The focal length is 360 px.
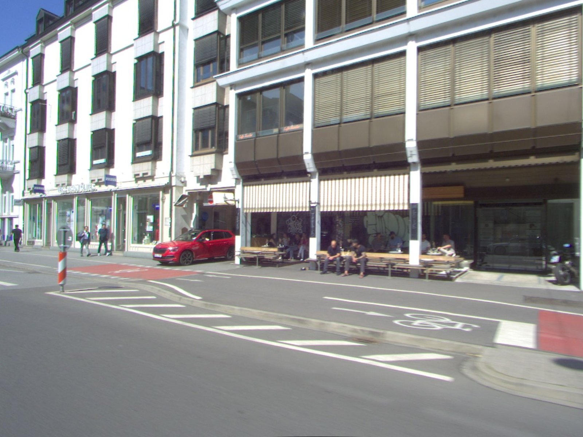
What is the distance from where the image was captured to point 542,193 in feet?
38.8

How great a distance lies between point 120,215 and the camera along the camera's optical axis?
71.1 feet

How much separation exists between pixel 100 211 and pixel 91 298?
63.3 ft

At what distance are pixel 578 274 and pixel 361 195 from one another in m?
6.96

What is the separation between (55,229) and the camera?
2591 cm

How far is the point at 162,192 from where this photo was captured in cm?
1884

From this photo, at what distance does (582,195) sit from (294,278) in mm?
9739

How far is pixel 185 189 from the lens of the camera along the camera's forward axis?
1873 centimetres

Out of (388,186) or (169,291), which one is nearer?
(169,291)

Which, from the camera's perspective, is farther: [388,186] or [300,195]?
[300,195]

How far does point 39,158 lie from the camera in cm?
2739

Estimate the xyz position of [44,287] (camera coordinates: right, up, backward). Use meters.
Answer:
(-6.23, -1.69, -9.47)

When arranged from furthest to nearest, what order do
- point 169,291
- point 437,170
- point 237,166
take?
point 237,166 > point 437,170 > point 169,291

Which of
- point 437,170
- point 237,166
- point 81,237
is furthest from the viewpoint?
point 81,237

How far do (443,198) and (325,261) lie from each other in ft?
17.4

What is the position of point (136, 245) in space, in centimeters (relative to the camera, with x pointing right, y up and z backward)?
(-845, -144, -2025)

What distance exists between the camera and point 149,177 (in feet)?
64.4

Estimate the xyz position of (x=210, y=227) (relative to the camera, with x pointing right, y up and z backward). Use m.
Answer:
(-4.51, -0.50, -20.39)

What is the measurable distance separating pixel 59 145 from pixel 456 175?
85.5 feet

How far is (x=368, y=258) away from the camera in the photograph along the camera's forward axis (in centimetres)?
1257

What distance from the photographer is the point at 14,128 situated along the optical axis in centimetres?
3078

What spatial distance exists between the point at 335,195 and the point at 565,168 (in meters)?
7.80

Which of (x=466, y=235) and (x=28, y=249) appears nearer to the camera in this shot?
(x=466, y=235)
